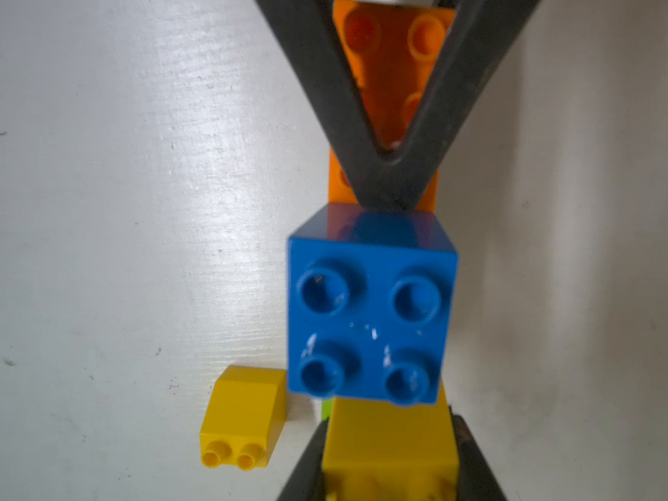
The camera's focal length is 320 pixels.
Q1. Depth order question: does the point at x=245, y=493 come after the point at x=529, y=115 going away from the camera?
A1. Yep.

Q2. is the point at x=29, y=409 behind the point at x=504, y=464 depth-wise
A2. Yep.

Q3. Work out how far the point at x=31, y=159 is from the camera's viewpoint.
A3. 172 mm.

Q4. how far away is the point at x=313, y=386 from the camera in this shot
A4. 62 mm.

